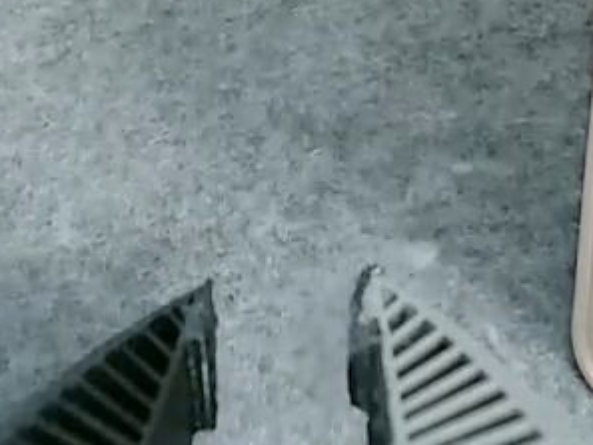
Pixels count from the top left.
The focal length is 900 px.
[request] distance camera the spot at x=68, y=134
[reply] 23.5 cm
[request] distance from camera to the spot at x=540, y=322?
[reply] 20.4 cm
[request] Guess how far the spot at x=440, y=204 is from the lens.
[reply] 21.9 cm
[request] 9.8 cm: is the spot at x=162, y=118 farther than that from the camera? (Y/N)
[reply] Y
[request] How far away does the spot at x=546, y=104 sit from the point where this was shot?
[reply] 23.1 cm
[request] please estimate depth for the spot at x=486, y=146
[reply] 22.6 cm
